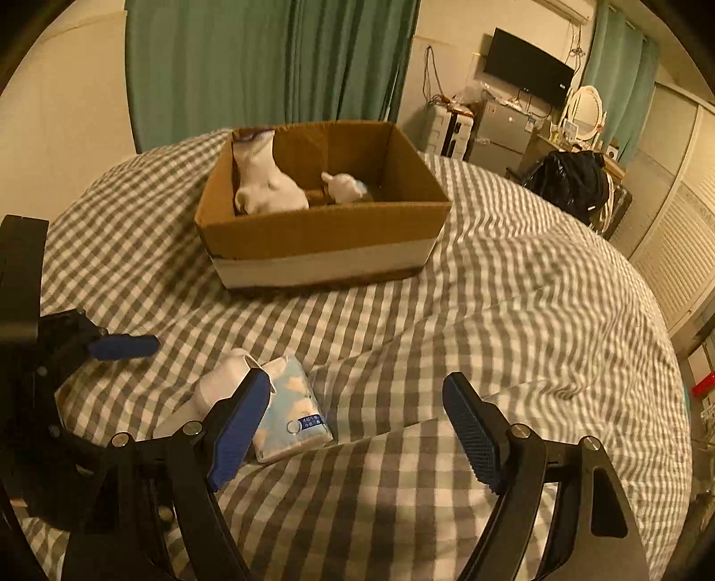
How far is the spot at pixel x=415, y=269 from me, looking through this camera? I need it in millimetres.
Looks like 295 mm.
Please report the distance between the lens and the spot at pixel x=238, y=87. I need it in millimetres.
Its depth is about 1065 mm.
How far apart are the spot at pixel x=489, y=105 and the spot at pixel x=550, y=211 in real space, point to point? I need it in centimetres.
Straight line: 141.7 cm.
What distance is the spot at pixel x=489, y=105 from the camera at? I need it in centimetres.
Close to 129.6 cm.
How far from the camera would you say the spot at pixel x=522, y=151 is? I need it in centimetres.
Roughly 146.8 cm from the viewpoint.
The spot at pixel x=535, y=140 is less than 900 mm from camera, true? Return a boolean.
False
